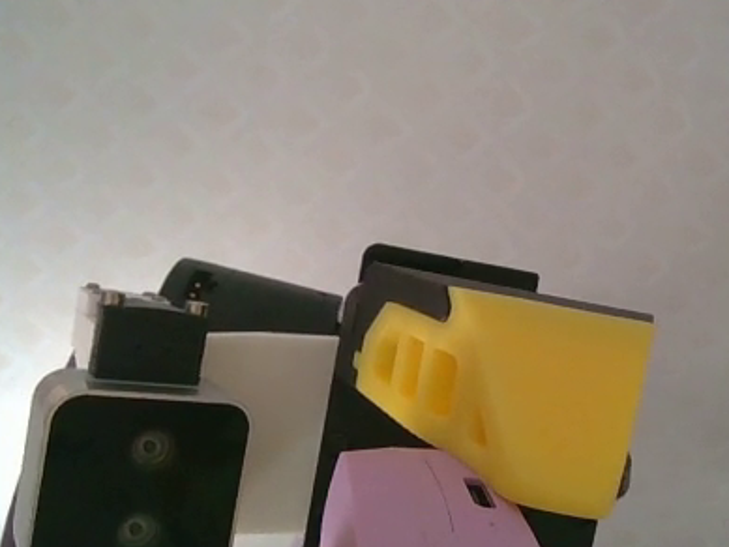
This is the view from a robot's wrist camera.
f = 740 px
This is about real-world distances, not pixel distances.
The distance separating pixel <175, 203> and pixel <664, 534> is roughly 23.9 in.
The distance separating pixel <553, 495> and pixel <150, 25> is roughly 26.9 in.
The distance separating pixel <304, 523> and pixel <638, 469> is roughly 25.4 in.
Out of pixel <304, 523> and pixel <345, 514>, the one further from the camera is pixel <304, 523>.
